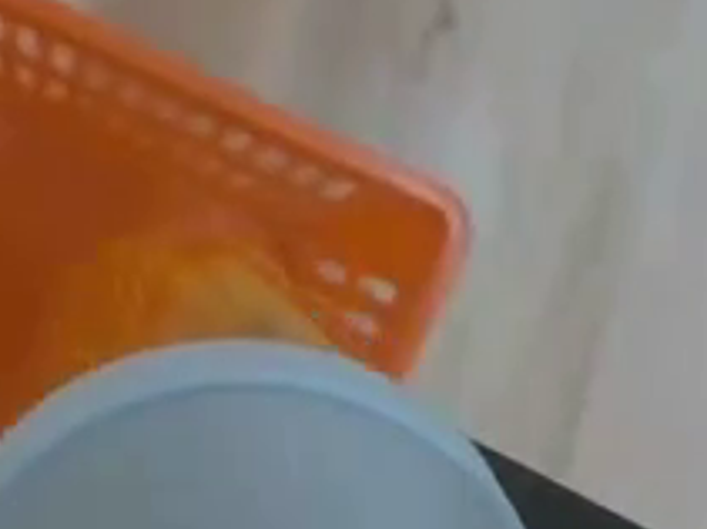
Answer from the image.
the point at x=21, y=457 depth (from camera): 7 centimeters
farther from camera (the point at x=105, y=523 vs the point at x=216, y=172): The point at x=216, y=172
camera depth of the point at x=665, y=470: 27 centimeters
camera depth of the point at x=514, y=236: 26 centimeters
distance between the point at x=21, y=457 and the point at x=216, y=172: 16 centimeters
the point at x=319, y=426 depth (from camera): 7 centimeters
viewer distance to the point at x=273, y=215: 24 centimeters
